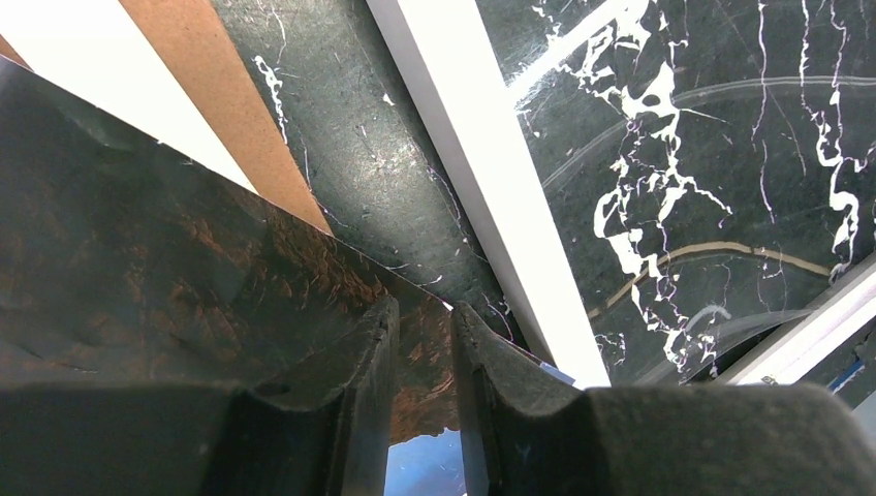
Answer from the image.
end effector tip to the white strip at pixel (x=433, y=31) distance: 82 millimeters
